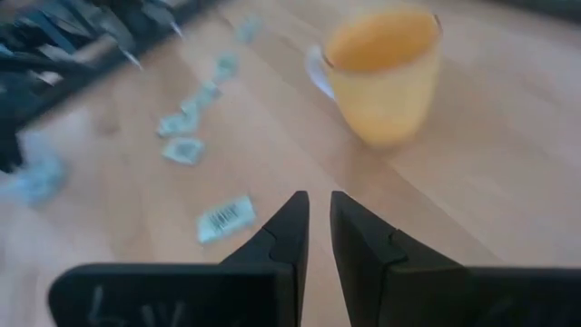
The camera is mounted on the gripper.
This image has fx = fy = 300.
camera distance: point 532,146 less than point 48,118?
=> yes
From where this photo was taken, how far away is point 395,198?
=> 25.3 centimeters
If you measured from the camera, how much farther would point 34,262 be than point 453,222?
=> 11.7 centimeters
Please verify whether the lens is less than 40 centimeters from point 566,60.
=> yes
Let me know whether point 529,152 is farther from the camera than 20 centimeters.
=> yes
How far off is point 532,146 from point 529,152?
=> 0.6 centimeters
Calculate the distance from point 395,198 to point 48,118.
=> 63.8 centimeters
